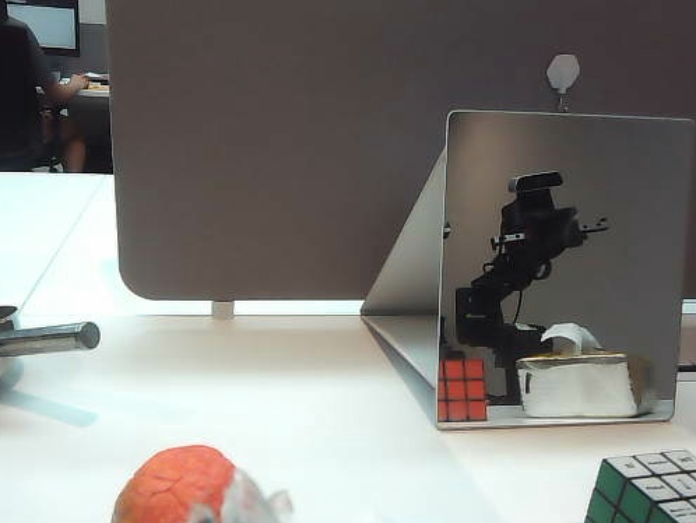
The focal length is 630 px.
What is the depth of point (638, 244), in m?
0.481
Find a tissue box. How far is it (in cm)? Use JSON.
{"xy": [600, 382], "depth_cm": 49.0}
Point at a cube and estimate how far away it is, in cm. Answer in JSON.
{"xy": [650, 522], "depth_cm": 31.7}
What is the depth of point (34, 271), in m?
0.754
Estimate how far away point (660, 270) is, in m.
0.486
